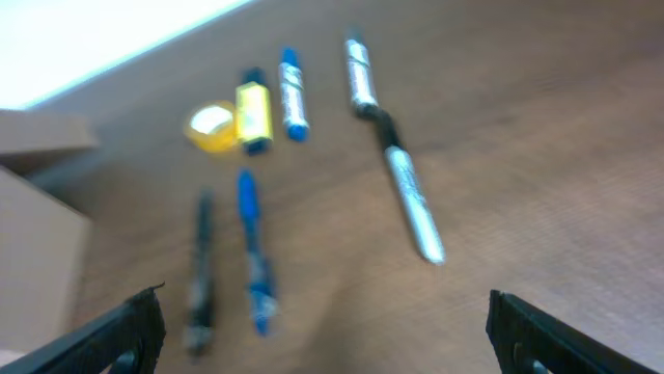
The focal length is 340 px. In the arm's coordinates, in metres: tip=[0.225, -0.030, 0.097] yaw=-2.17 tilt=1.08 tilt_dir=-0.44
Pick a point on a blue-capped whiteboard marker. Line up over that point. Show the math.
Blue-capped whiteboard marker: at (296, 124)
Going straight down, the gripper lands at: (388, 368)
Gap right in the image ≈ -0.060 m
Gap up in the image ≈ 0.193 m
Image right, in the arm's axes = (cos(yaw), sin(yaw)) = (cos(-2.17), sin(-2.17)) = (-0.564, -0.826)
Image up, in the arm's axes = (-sin(yaw), cos(yaw)) = (0.826, -0.564)
Move = gap right × image right + gap up × image up = -0.060 × (-0.564, -0.826) + 0.193 × (0.826, -0.564) = (0.193, -0.059) m
Goal = tip + move = (0.225, -0.030) + (0.193, -0.059) = (0.418, -0.089) m
Length of the move = √(0.193² + (-0.059)²) = 0.202 m
Lined up to begin with (within 0.02 m)? 0.202 ≥ 0.02, so no
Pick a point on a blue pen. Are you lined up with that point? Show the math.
Blue pen: at (261, 287)
Going straight down, the gripper lands at: (388, 368)
Gap right in the image ≈ -0.078 m
Gap up in the image ≈ 0.050 m
Image right, in the arm's axes = (cos(yaw), sin(yaw)) = (cos(-2.17), sin(-2.17)) = (-0.564, -0.826)
Image up, in the arm's axes = (-sin(yaw), cos(yaw)) = (0.826, -0.564)
Move = gap right × image right + gap up × image up = -0.078 × (-0.564, -0.826) + 0.050 × (0.826, -0.564) = (0.085, 0.036) m
Goal = tip + move = (0.225, -0.030) + (0.085, 0.036) = (0.310, 0.006) m
Length of the move = √(0.085² + 0.036²) = 0.092 m
Lined up (within 0.02 m)? 0.092 ≥ 0.02, so no
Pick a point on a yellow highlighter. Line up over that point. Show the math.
Yellow highlighter: at (254, 118)
Going straight down, the gripper lands at: (388, 368)
Gap right in the image ≈ -0.103 m
Gap up in the image ≈ 0.211 m
Image right, in the arm's axes = (cos(yaw), sin(yaw)) = (cos(-2.17), sin(-2.17)) = (-0.564, -0.826)
Image up, in the arm's axes = (-sin(yaw), cos(yaw)) = (0.826, -0.564)
Move = gap right × image right + gap up × image up = -0.103 × (-0.564, -0.826) + 0.211 × (0.826, -0.564) = (0.232, -0.034) m
Goal = tip + move = (0.225, -0.030) + (0.232, -0.034) = (0.457, -0.064) m
Length of the move = √(0.232² + (-0.034)²) = 0.234 m
Lined up to begin with (within 0.02 m)? 0.234 ≥ 0.02, so no
